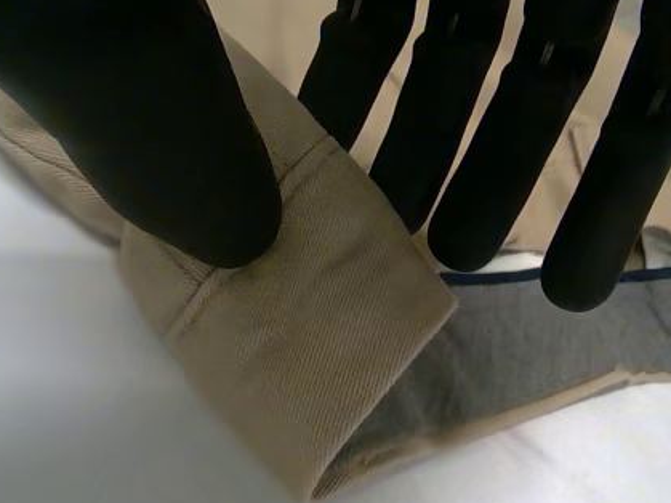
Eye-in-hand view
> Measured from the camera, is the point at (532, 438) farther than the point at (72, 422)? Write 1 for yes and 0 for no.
1
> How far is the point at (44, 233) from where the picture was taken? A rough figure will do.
14 centimeters
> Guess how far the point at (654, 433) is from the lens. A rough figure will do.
20 centimeters
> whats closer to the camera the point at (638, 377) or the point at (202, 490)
the point at (202, 490)
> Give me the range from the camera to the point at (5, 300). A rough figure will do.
13 centimeters
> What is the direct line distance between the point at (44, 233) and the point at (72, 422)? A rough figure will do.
4 centimeters
